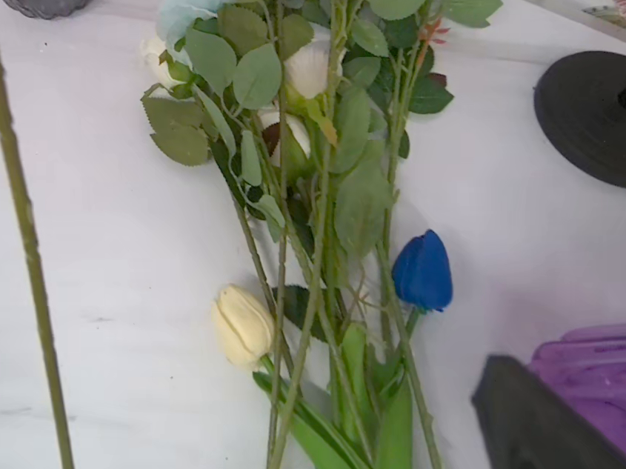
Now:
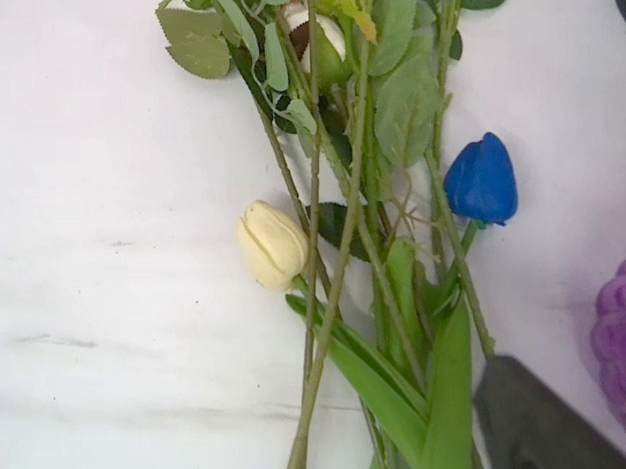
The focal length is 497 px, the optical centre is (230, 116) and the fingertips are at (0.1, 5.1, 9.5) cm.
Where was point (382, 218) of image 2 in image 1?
[339, 303]
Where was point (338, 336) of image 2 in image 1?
[298, 412]
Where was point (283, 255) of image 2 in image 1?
[252, 335]
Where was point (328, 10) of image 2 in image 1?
[296, 111]
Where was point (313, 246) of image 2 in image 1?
[279, 328]
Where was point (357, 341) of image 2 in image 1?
[315, 417]
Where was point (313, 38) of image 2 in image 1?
[283, 136]
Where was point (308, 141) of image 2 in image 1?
[276, 231]
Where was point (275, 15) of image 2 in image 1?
[251, 116]
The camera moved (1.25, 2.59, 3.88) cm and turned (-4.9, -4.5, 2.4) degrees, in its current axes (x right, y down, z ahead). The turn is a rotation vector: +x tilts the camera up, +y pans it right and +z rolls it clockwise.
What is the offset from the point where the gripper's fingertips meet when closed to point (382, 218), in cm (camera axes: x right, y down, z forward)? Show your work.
Same point in image 1: (339, 303)
Lens distortion: small, but non-square pixels can throw off triangulation
Depth by eye ≈ 26.7 cm
Right of the camera ≈ 8.2 cm
Down from the camera ≈ 5.1 cm
Offset = (right, down, depth) − fingertips = (8.2, 5.1, 26.7) − (0.1, 5.1, 9.5) = (8.1, 0.0, 17.2) cm
Between the fingers? no
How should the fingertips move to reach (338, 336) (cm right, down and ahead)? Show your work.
Same point in image 1: (298, 412)
Lens distortion: small, but non-square pixels can throw off triangulation
Depth by eye ≈ 23.9 cm
Right of the camera ≈ 5.2 cm
Down from the camera ≈ 9.9 cm
Offset = (right, down, depth) − fingertips = (5.2, 9.9, 23.9) − (0.1, 5.1, 9.5) = (5.1, 4.8, 14.4) cm
Between the fingers? no
